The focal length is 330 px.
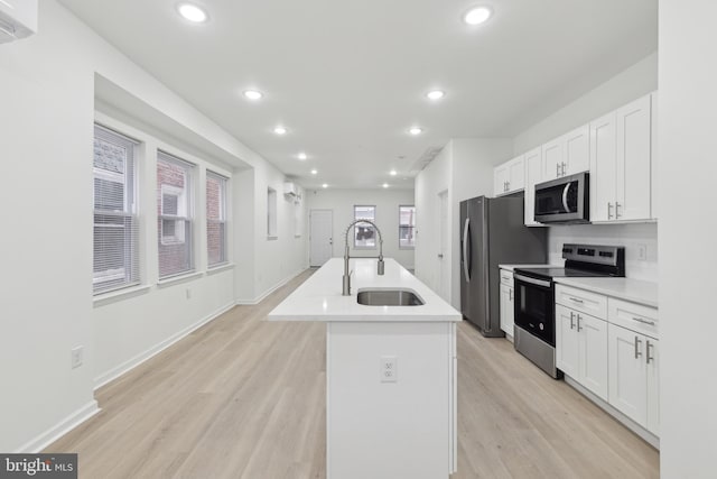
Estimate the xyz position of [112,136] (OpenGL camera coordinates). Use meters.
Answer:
(-2.16, 0.91, -2.86)

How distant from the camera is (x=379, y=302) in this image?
2.28 m

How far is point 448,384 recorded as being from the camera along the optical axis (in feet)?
5.06

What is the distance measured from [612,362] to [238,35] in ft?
10.9

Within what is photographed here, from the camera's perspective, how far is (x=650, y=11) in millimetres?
1970

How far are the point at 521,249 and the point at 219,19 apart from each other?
3.62 m

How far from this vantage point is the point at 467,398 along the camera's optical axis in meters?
2.42

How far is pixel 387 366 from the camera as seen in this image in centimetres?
153

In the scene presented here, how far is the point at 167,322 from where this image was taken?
354 centimetres

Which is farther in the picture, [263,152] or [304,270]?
[304,270]

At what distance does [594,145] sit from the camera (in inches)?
102

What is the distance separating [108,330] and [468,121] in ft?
14.0

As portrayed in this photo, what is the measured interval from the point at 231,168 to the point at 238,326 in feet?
8.59

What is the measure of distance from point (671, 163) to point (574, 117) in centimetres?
228

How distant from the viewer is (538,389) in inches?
101

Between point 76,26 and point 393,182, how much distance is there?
7.41 m

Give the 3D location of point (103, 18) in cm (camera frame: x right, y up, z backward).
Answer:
(-163, 141, -208)

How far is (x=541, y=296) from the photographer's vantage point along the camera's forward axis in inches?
113

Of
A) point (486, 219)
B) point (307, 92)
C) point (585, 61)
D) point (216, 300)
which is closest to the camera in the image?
point (585, 61)

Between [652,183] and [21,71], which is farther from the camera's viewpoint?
[652,183]

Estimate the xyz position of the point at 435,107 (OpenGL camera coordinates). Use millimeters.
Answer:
(830, 1430, -3520)

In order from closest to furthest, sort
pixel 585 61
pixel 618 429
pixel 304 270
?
pixel 618 429, pixel 585 61, pixel 304 270

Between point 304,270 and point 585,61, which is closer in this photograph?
point 585,61
